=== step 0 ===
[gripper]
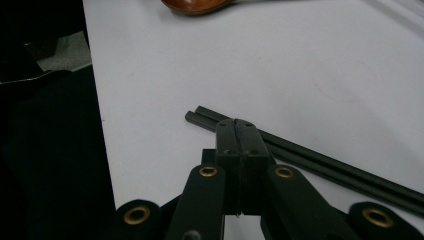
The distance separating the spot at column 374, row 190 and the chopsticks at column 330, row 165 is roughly 22 millimeters.
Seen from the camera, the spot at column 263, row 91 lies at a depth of 154 millimeters.
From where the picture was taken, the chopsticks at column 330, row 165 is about 119 millimeters away.
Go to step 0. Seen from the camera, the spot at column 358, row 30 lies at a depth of 167 millimeters.
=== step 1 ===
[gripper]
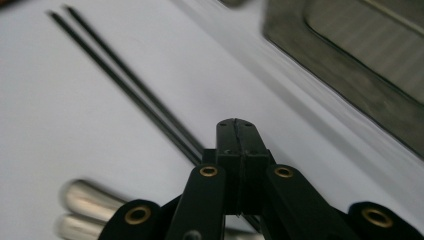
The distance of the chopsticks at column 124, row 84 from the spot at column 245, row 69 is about 90 millimeters.
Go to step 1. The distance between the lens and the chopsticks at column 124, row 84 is 160 millimeters.
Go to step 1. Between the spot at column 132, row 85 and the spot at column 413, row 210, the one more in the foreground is the spot at column 413, row 210.
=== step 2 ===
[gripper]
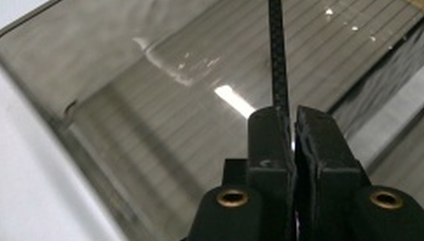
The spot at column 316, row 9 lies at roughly 279 millimeters from the camera.
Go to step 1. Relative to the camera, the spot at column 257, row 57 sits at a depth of 163 millimeters.
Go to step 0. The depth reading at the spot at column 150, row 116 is 159 millimeters.
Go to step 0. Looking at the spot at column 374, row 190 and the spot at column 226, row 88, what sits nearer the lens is the spot at column 374, row 190.
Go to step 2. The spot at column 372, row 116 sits 231 millimeters from the camera.
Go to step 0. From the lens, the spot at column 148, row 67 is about 187 millimeters away.
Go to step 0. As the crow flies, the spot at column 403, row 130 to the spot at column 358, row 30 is 87 millimeters.
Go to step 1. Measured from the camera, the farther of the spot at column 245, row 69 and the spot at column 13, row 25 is the spot at column 13, row 25.
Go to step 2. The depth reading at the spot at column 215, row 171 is 234 millimeters.
